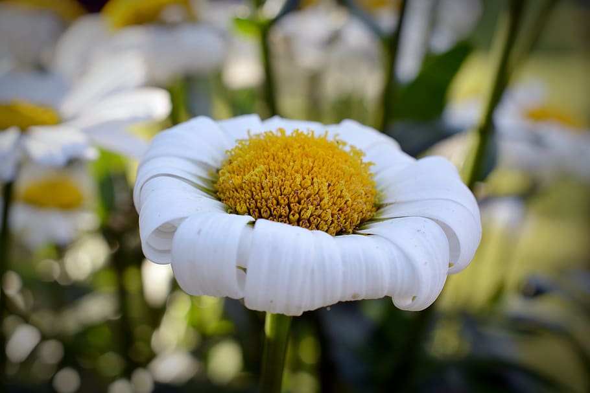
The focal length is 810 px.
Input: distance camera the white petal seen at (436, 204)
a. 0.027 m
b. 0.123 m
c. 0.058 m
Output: b
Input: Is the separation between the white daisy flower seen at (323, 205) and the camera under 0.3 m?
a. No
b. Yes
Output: b
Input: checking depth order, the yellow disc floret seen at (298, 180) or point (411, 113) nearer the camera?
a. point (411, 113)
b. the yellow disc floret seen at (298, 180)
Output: b
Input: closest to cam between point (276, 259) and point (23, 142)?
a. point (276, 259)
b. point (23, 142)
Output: a
